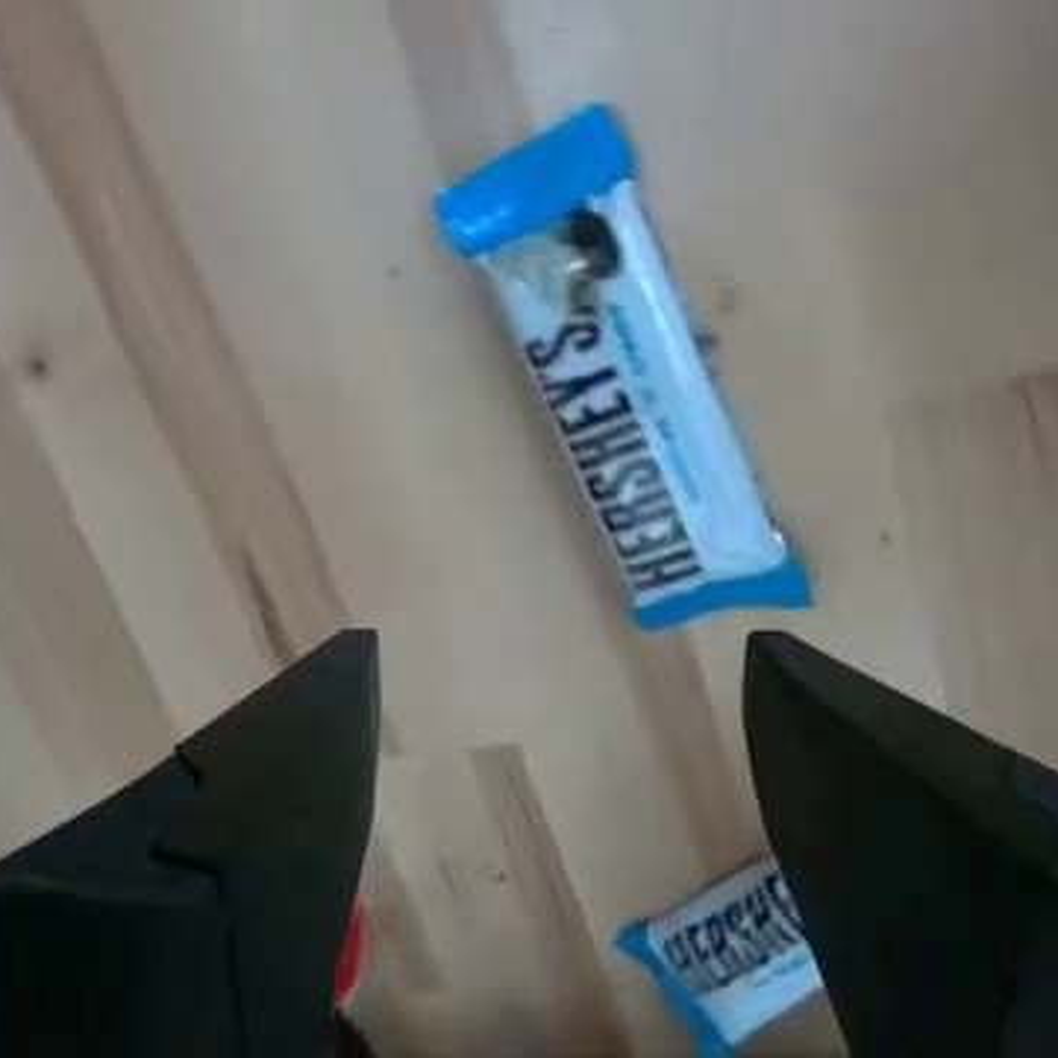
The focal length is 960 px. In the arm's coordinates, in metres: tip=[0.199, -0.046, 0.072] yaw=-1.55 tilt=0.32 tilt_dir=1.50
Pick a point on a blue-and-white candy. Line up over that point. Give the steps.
Blue-and-white candy: pixel (627, 448)
Going straight down, the gripper lands at: (675, 505)
Offset right in the image ~ -0.009 m
Offset up in the image ~ 0.010 m
Image right, in the arm's axes = (cos(yaw), sin(yaw)) = (cos(-1.55), sin(-1.55)) = (0.021, -1.000)
Image up, in the arm's axes = (-sin(yaw), cos(yaw)) = (1.000, 0.021)
Move = offset right * image right + offset up * image up = -0.009 * (0.021, -1.000) + 0.010 * (1.000, 0.021) = (0.010, 0.009) m
New position = tip + move = (0.199, -0.046) + (0.010, 0.009) = (0.209, -0.037) m
Length of the move = sqrt(0.010**2 + 0.009**2) = 0.013 m
Lined up before the move (within 0.02 m)? 0.013 < 0.02, so yes
